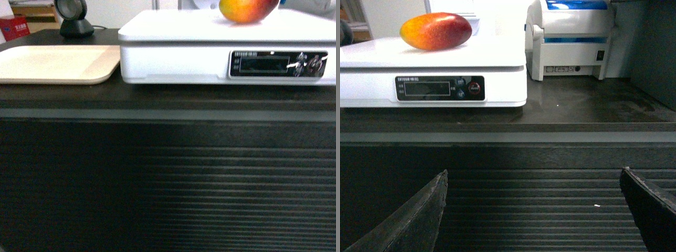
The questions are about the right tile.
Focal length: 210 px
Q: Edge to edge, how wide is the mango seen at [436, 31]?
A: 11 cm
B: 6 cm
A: B: 6 cm
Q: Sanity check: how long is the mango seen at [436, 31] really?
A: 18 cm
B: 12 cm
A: B: 12 cm
